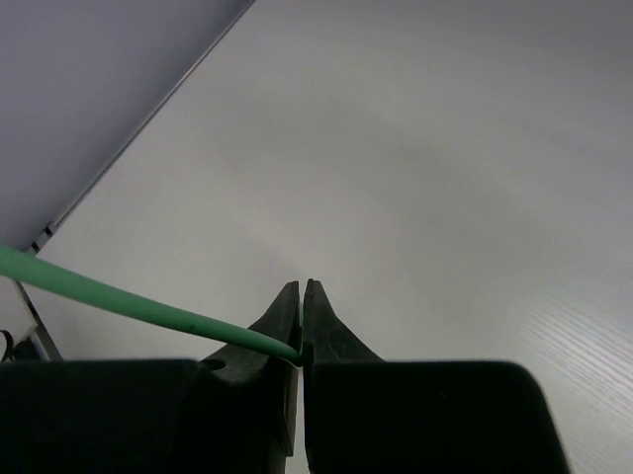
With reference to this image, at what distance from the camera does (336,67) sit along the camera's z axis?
18.93 inches

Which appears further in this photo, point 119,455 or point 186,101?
point 186,101

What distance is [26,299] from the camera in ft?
1.75

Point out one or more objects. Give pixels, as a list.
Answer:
- cable (119,291)

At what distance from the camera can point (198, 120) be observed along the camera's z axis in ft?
1.78

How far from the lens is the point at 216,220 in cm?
46.0

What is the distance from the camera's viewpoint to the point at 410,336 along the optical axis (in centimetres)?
32.9

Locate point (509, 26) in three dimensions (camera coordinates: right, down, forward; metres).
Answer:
(0.203, -0.227, 0.410)

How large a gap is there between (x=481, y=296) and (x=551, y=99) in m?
0.20

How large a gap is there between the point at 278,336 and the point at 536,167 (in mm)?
332

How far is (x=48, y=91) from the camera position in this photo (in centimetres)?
53.4

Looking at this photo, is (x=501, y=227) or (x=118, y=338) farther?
(x=118, y=338)

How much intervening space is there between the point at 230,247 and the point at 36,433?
41.4 cm

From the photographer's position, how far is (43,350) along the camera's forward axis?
486 millimetres

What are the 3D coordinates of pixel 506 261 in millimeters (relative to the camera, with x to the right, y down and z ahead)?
(156, 18, 322)

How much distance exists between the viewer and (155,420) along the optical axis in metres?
0.03

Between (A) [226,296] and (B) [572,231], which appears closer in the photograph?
(B) [572,231]

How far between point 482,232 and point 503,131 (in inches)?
4.13
